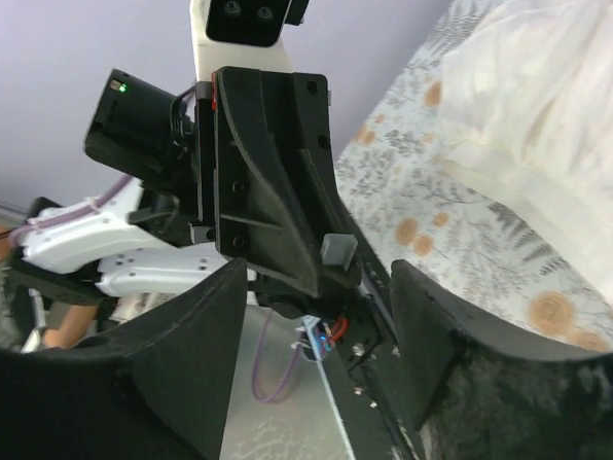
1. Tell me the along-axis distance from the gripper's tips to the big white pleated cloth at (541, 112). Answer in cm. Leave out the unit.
24.6
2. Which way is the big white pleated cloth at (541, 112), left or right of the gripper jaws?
right
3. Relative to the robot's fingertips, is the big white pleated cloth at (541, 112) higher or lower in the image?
higher
